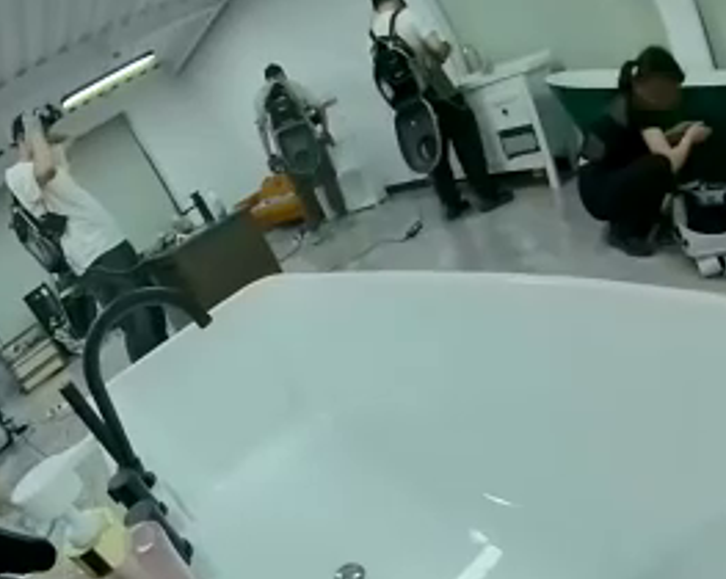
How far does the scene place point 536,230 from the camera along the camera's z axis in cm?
251.1

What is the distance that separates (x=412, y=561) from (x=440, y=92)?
9.902ft

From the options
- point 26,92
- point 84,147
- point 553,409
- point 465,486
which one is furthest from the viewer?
point 84,147

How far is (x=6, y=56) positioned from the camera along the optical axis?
2730 mm

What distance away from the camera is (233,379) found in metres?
1.21

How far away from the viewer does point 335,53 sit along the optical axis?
4.04 meters

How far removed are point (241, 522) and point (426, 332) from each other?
2.227 feet

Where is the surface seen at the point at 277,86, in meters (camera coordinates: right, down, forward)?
(-0.626, -1.810, 3.772)

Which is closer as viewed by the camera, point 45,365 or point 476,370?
point 476,370

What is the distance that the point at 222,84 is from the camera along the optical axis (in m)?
5.08

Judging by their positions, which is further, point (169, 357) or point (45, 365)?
point (45, 365)

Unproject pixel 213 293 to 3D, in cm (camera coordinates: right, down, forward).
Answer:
(-65.4, -0.1, 185.7)

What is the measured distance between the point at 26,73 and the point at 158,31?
61.46 inches

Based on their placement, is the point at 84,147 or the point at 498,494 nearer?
the point at 498,494

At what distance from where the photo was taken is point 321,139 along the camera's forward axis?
4.13 metres

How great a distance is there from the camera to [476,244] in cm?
261.7

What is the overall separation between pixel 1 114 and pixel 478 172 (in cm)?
431.1

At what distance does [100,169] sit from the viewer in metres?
4.44

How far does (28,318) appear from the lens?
3.77 m

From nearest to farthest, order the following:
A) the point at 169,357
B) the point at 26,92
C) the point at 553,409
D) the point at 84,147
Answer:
the point at 553,409, the point at 169,357, the point at 26,92, the point at 84,147

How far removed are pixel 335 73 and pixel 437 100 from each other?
1458 millimetres

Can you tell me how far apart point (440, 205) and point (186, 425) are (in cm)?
286.4

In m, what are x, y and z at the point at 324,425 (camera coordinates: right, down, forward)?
(-0.101, 0.409, 1.265)
